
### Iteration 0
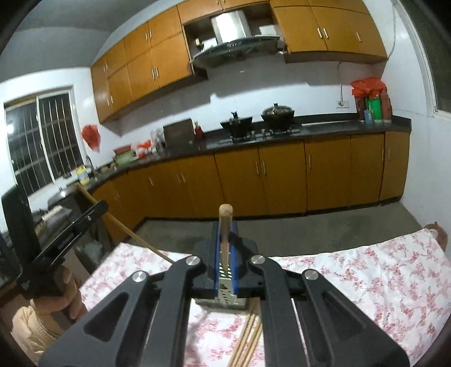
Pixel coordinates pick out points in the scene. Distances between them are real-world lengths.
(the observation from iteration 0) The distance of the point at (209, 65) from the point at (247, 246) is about 6 feet.

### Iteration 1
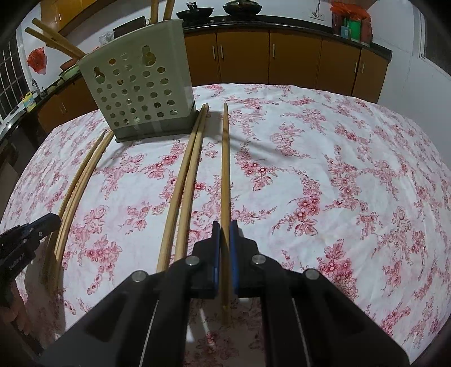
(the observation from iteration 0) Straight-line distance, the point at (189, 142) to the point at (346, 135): 6 feet.

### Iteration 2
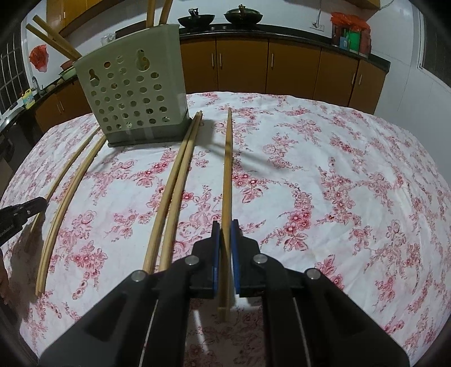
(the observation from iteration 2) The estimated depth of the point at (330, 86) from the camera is 4 feet.
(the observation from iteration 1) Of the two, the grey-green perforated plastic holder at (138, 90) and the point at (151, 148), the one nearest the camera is the grey-green perforated plastic holder at (138, 90).

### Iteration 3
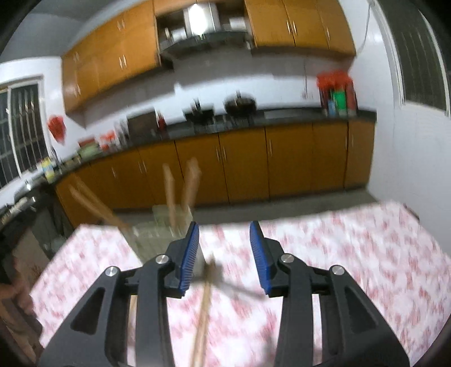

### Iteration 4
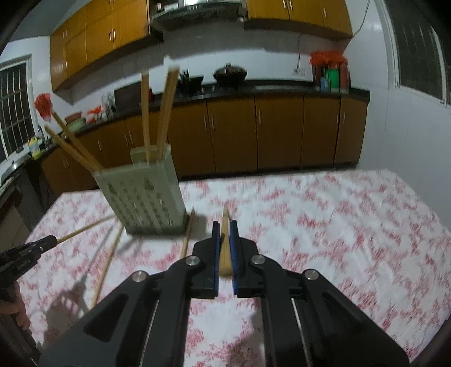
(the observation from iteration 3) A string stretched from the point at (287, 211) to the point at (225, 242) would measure 4 feet.
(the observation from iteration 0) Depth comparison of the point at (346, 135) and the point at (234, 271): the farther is the point at (346, 135).
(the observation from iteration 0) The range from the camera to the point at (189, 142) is 7 feet.
